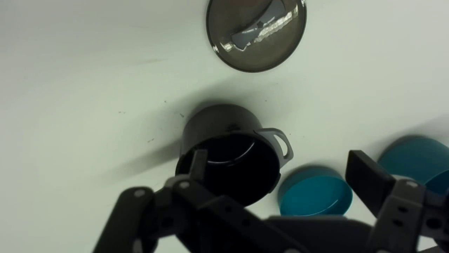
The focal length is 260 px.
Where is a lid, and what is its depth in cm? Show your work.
Pixel: (256, 56)
Endpoints: (207, 36), (302, 36)
Apparent size = 302 - 207 = 95 px
Real size ≈ 11.1 cm
Distance from the camera = focal length × real size / apparent size = 260 × 11.1 / 95 = 30.4 cm
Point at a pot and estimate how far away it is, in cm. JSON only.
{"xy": [218, 119], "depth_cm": 29.2}
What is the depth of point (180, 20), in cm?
28.5
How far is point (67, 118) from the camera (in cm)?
32.8
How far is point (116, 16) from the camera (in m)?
0.277
